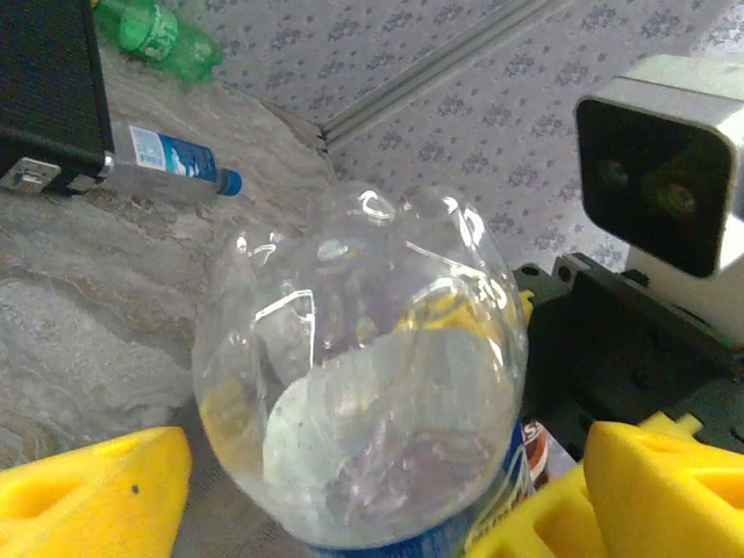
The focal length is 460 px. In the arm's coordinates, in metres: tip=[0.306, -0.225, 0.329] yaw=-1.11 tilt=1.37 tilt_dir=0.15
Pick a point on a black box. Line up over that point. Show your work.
Black box: at (47, 81)
Where the gripper would land: left of the image
Offset right in the image: about -0.105 m, ignoring height (the point only appears right of the landing spot because of the viewpoint)
Offset up in the image: about 0.302 m
Image right, in the arm's axes = (cos(yaw), sin(yaw)) = (cos(-1.11), sin(-1.11)) = (0.445, -0.896)
Image up, in the arm's axes = (-sin(yaw), cos(yaw)) = (0.896, 0.445)
Move = offset right * image right + offset up * image up = -0.105 * (0.445, -0.896) + 0.302 * (0.896, 0.445) = (0.224, 0.228) m
Goal = tip + move = (0.306, -0.225) + (0.224, 0.228) = (0.530, 0.003) m
Length of the move = sqrt(0.224^2 + 0.228^2) = 0.320 m
Lined up before the move (within 0.02 m)? 0.320 >= 0.02, so no
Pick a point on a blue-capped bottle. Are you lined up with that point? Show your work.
Blue-capped bottle: at (174, 157)
Where the gripper would land: left of the image
Offset right in the image: about 0.002 m
Offset up in the image: about 0.345 m
Image right, in the arm's axes = (cos(yaw), sin(yaw)) = (cos(-1.11), sin(-1.11)) = (0.445, -0.896)
Image up, in the arm's axes = (-sin(yaw), cos(yaw)) = (0.896, 0.445)
Move = offset right * image right + offset up * image up = 0.002 * (0.445, -0.896) + 0.345 * (0.896, 0.445) = (0.310, 0.152) m
Goal = tip + move = (0.306, -0.225) + (0.310, 0.152) = (0.616, -0.073) m
Length of the move = sqrt(0.310^2 + 0.152^2) = 0.345 m
Lined up (within 0.02 m)? 0.345 >= 0.02, so no
